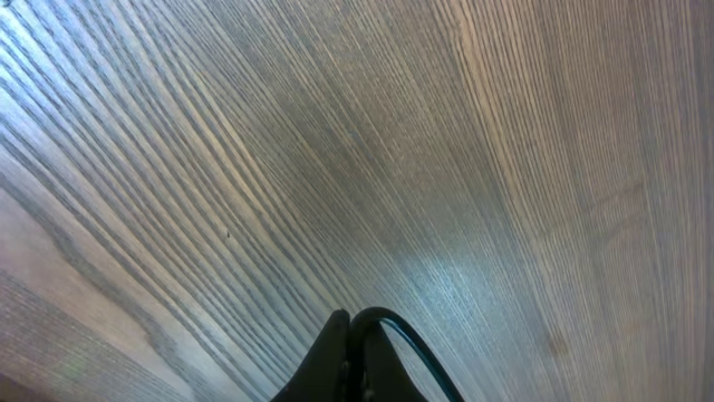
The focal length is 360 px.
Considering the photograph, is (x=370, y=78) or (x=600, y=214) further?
(x=600, y=214)

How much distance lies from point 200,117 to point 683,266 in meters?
0.402

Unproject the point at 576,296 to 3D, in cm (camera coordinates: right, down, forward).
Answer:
(18.5, 8.0, 30.4)

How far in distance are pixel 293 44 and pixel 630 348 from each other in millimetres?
418

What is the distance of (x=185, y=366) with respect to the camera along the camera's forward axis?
0.252 metres

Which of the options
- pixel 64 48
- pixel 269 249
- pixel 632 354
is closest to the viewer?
pixel 64 48

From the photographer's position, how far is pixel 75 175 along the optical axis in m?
0.182

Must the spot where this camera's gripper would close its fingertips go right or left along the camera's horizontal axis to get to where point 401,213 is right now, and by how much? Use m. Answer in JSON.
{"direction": "right", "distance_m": 0.028}

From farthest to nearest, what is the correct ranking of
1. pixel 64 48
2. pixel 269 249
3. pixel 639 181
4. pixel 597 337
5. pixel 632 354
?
1. pixel 632 354
2. pixel 597 337
3. pixel 639 181
4. pixel 269 249
5. pixel 64 48

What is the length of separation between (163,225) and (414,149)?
149 mm

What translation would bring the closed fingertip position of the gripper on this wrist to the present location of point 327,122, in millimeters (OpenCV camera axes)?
(-16, -77, 100)

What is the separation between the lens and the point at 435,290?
0.267 metres

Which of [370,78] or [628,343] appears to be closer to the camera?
[370,78]

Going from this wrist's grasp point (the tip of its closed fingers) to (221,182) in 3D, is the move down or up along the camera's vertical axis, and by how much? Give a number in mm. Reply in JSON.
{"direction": "up", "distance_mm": 44}

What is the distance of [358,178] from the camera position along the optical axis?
0.214 metres

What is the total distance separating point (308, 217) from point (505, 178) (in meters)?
0.130

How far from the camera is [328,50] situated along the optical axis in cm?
18.0

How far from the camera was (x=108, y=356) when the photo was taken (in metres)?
0.235

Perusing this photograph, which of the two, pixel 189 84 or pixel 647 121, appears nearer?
pixel 189 84

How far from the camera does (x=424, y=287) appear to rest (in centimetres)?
26.3

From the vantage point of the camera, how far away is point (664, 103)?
9.24 inches

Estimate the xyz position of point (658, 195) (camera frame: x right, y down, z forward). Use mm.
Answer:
(228, -5, 271)

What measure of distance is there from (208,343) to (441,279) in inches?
6.64

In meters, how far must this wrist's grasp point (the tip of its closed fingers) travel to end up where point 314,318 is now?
0.170

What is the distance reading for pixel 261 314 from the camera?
244 millimetres

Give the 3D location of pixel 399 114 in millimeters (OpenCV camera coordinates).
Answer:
(23, -49, 202)

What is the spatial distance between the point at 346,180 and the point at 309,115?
43 millimetres
